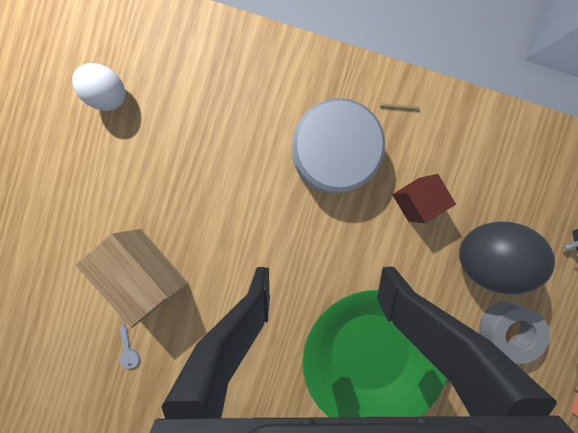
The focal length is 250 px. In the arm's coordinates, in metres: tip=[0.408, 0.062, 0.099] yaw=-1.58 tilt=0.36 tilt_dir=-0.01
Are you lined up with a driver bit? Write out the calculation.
Driver bit: at (399, 106)
Where the gripper would land: (308, 250)
Offset right in the image ≈ 0.093 m
Offset up in the image ≈ 0.148 m
Image right, in the arm's axes = (cos(yaw), sin(yaw)) = (cos(-1.58), sin(-1.58)) = (-0.009, -1.000)
Image up, in the arm's axes = (-sin(yaw), cos(yaw)) = (1.000, -0.009)
Move = offset right * image right + offset up * image up = 0.093 * (-0.009, -1.000) + 0.148 * (1.000, -0.009) = (0.147, -0.094) m
Goal = tip + move = (0.408, 0.062) + (0.147, -0.094) = (0.555, -0.032) m
Length of the move = sqrt(0.147^2 + (-0.094)^2) = 0.174 m
Lined up (within 0.02 m)? 0.174 >= 0.02, so no
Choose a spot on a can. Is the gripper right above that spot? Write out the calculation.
Can: at (338, 145)
Where the gripper would land: (308, 250)
Offset right in the image ≈ 0.024 m
Offset up in the image ≈ 0.101 m
Image right, in the arm's axes = (cos(yaw), sin(yaw)) = (cos(-1.58), sin(-1.58)) = (-0.009, -1.000)
Image up, in the arm's axes = (-sin(yaw), cos(yaw)) = (1.000, -0.009)
Move = offset right * image right + offset up * image up = 0.024 * (-0.009, -1.000) + 0.101 * (1.000, -0.009) = (0.101, -0.025) m
Goal = tip + move = (0.408, 0.062) + (0.101, -0.025) = (0.509, 0.037) m
Length of the move = sqrt(0.101^2 + (-0.025)^2) = 0.104 m
Lined up (within 0.02 m)? 0.104 >= 0.02, so no
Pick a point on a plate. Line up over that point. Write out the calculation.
Plate: at (367, 363)
Where the gripper would land: (308, 250)
Offset right in the image ≈ 0.062 m
Offset up in the image ≈ -0.121 m
Image right, in the arm's axes = (cos(yaw), sin(yaw)) = (cos(-1.58), sin(-1.58)) = (-0.009, -1.000)
Image up, in the arm's axes = (-sin(yaw), cos(yaw)) = (1.000, -0.009)
Move = offset right * image right + offset up * image up = 0.062 * (-0.009, -1.000) + (-0.121) * (1.000, -0.009) = (-0.122, -0.061) m
Goal = tip + move = (0.408, 0.062) + (-0.122, -0.061) = (0.286, 0.001) m
Length of the move = sqrt((-0.122)^2 + (-0.061)^2) = 0.136 m
Lined up before the move (within 0.02 m)? 0.136 >= 0.02, so no
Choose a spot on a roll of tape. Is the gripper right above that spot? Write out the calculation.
Roll of tape: at (526, 336)
Where the gripper would land: (308, 250)
Offset right in the image ≈ 0.227 m
Offset up in the image ≈ -0.089 m
Image right, in the arm's axes = (cos(yaw), sin(yaw)) = (cos(-1.58), sin(-1.58)) = (-0.009, -1.000)
Image up, in the arm's axes = (-sin(yaw), cos(yaw)) = (1.000, -0.009)
Move = offset right * image right + offset up * image up = 0.227 * (-0.009, -1.000) + (-0.089) * (1.000, -0.009) = (-0.091, -0.226) m
Goal = tip + move = (0.408, 0.062) + (-0.091, -0.226) = (0.317, -0.164) m
Length of the move = sqrt((-0.091)^2 + (-0.226)^2) = 0.244 m
Lined up (within 0.02 m)? 0.244 >= 0.02, so no
